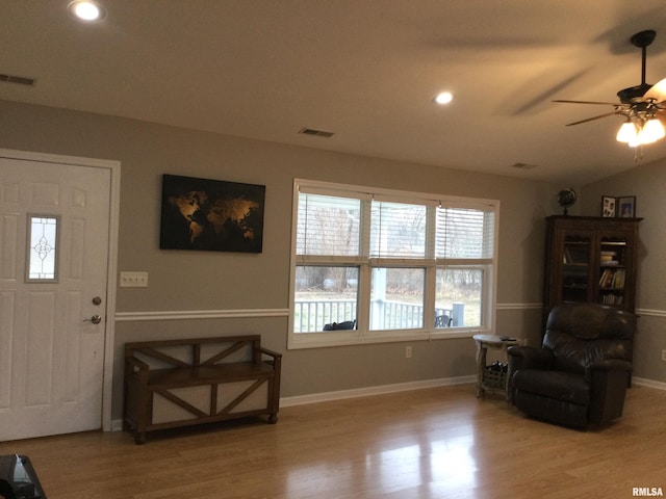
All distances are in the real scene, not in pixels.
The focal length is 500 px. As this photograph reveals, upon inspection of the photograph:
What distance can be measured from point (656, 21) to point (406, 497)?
319cm

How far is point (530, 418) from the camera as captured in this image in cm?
436

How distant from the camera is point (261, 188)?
4.28 metres

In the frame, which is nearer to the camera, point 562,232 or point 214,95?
point 214,95

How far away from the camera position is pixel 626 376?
13.7ft

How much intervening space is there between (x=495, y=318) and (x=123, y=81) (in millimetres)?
4486

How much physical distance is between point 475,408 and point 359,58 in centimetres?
325

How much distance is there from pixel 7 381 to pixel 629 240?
6111 mm

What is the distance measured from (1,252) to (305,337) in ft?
8.13

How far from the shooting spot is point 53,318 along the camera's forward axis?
11.6 feet

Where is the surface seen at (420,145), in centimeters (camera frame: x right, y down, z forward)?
(83, -98, 471)

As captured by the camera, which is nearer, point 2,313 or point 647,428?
point 2,313

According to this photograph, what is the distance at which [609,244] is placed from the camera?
5.85 meters

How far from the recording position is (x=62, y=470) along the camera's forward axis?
306cm

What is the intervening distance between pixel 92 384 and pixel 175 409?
682mm

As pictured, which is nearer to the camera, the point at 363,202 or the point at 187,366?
the point at 187,366

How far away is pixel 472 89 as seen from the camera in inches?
147

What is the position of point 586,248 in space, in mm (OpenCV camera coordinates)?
(2948, -6, 5832)

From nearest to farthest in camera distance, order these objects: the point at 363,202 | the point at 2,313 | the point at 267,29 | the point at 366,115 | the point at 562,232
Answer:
the point at 267,29 < the point at 2,313 < the point at 366,115 < the point at 363,202 < the point at 562,232

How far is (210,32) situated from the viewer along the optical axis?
2828 millimetres

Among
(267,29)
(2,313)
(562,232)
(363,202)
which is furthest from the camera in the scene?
(562,232)

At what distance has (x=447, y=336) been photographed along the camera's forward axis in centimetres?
544

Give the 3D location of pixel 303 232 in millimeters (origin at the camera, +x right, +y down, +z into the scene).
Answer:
(-270, -156, 4566)
